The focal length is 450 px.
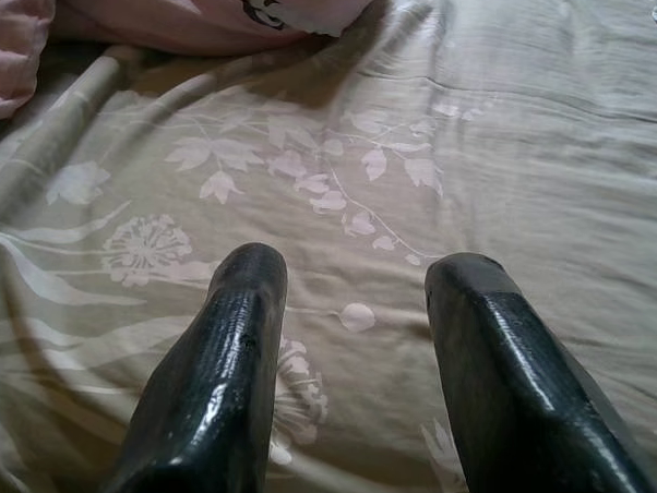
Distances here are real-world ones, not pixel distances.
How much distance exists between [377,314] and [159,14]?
316mm

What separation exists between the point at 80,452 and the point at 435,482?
20.8 cm

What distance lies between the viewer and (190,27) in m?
0.386

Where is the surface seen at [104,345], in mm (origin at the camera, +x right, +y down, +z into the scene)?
(-134, 59, 260)

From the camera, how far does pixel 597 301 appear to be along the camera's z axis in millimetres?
314

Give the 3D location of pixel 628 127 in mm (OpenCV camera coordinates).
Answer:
(300, -120, 440)

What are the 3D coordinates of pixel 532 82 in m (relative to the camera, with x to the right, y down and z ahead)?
(0.216, -0.174, 0.465)

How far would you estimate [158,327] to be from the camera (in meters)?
0.270

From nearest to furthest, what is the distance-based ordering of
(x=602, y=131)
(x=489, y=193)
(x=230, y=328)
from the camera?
1. (x=230, y=328)
2. (x=489, y=193)
3. (x=602, y=131)

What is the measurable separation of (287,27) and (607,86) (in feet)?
1.155

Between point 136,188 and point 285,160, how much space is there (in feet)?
0.382

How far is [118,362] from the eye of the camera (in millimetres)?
257

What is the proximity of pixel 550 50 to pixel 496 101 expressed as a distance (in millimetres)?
138

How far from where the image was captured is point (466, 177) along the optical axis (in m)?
0.372

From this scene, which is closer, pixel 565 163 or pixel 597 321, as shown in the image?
pixel 597 321

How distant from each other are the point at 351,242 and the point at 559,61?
36.6cm

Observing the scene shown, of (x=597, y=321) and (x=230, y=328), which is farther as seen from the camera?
(x=597, y=321)

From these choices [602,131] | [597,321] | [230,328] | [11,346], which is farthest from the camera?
[602,131]

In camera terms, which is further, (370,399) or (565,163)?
(565,163)

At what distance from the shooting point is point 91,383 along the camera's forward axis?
250 millimetres

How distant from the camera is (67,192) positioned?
0.319 metres

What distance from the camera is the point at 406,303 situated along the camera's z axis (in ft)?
0.964

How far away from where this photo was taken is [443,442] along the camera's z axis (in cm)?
25.9
